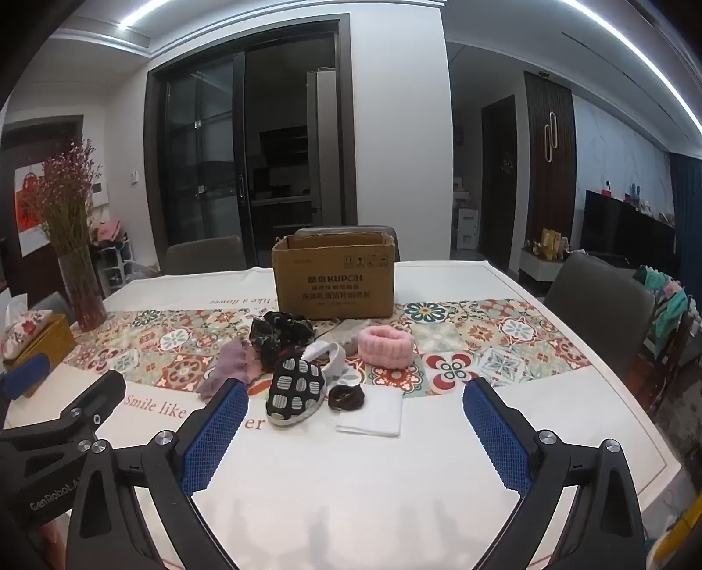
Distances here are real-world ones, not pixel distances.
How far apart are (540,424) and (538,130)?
282.3 cm

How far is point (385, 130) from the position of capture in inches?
52.74

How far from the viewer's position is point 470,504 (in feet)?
0.66

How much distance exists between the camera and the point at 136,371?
1.271ft

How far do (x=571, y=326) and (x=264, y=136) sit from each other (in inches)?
157.25

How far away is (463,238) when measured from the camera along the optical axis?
11.680ft

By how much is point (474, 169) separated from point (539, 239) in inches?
65.24

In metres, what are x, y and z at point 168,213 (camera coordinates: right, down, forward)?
(-1.455, -0.690, 1.658)

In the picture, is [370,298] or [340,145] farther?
[340,145]

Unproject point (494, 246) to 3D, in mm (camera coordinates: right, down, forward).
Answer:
(1771, -715, 3077)

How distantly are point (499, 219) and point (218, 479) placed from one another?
349.5 cm

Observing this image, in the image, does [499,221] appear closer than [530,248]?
No

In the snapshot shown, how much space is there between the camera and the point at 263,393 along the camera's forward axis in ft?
1.20

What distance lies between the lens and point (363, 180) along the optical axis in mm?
1481

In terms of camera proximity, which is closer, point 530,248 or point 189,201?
point 189,201

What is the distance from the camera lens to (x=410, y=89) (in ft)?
3.96

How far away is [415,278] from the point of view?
74.2cm

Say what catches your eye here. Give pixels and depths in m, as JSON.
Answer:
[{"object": "cardboard box", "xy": [333, 281], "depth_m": 0.511}]
